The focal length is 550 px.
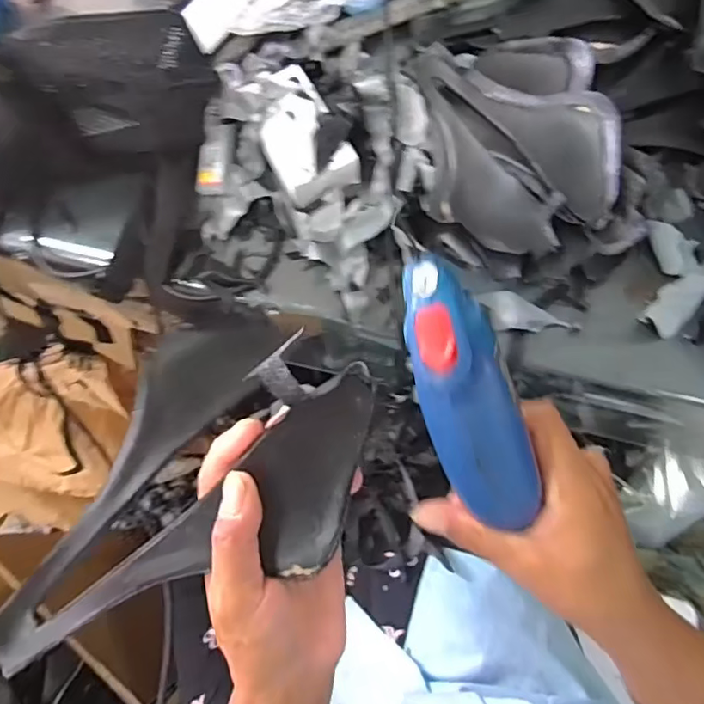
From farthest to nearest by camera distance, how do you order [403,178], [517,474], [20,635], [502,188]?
[403,178] → [502,188] → [20,635] → [517,474]

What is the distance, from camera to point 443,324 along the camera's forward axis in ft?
0.691

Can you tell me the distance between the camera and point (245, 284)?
1.549ft

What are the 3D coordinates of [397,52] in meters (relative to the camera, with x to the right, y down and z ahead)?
(0.045, -0.296, 0.532)

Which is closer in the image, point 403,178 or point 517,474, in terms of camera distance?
point 517,474

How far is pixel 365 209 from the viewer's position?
46.6 centimetres

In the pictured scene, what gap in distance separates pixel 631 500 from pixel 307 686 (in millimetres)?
956

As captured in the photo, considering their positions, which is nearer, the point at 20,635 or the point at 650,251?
the point at 20,635

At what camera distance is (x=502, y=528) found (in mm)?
257

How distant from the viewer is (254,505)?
249 millimetres

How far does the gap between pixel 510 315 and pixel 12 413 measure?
3.303ft

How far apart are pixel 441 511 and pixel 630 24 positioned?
509mm

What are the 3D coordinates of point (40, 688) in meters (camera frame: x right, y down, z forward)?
(-0.465, 0.503, 0.852)

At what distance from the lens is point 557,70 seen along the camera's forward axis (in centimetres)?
46.6

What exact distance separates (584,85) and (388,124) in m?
0.174

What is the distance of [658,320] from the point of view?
45.8cm

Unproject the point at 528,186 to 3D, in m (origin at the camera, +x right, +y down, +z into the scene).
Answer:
(0.145, -0.137, 0.444)

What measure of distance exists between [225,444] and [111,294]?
0.947ft

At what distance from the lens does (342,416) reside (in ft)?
0.839

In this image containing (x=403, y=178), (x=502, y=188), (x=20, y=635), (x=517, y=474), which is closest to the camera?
(x=517, y=474)

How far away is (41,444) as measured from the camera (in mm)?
1118

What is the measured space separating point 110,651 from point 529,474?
0.811 m
